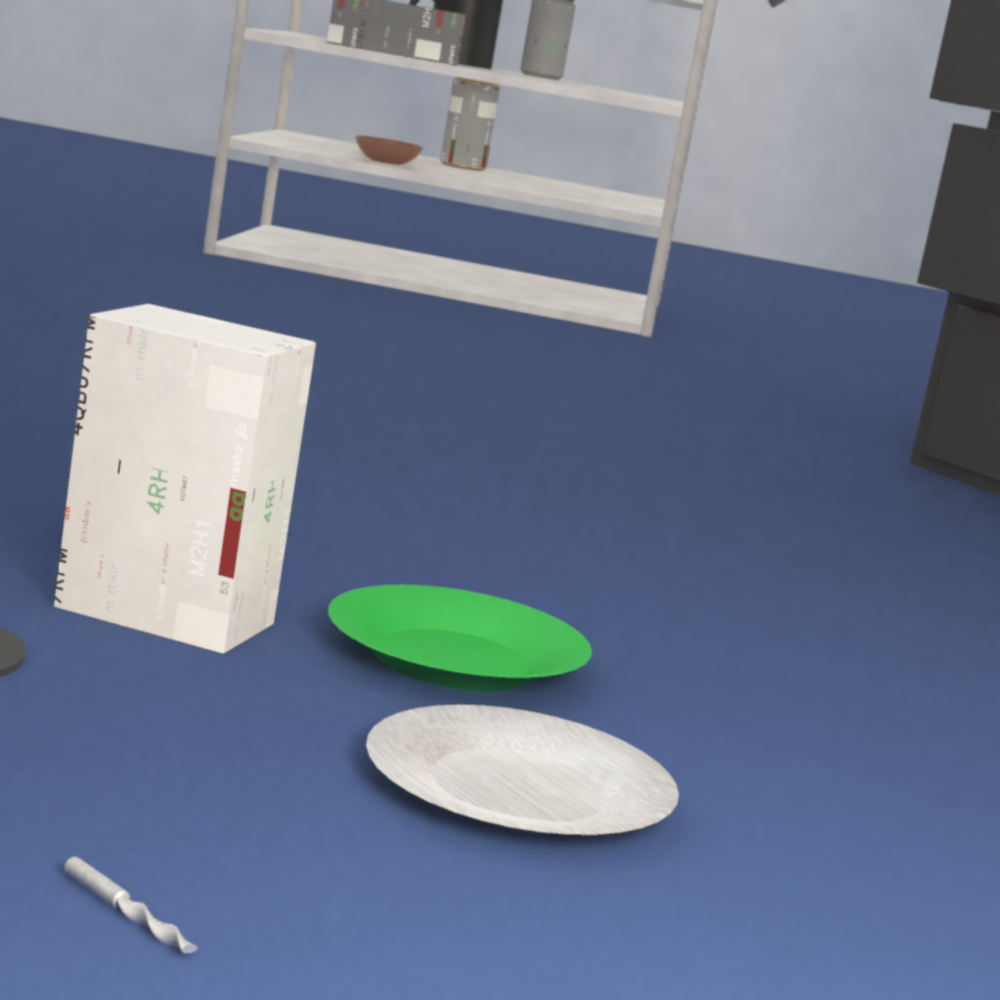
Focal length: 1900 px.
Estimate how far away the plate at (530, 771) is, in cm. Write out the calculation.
Physical span ≈ 14.9 cm
Opposite edges: (367, 739), (676, 801)
Span in the image = √((676 - 367)² + (801 - 739)²) = 315 px
Distance = focal length · physical span / span in the image = 1900 · 14.9 / 315 = 89.9 cm
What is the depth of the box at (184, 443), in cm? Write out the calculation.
Physical span ≈ 17.6 cm
Opposite edges: (156, 635), (204, 317)
Span in the image = √((204 - 156)² + (635 - 317)²) = 322 px
Distance = focal length · physical span / span in the image = 1900 · 17.6 / 322 = 103.9 cm
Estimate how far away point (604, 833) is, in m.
0.85
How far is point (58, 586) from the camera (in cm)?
105.1
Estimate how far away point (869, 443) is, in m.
1.99
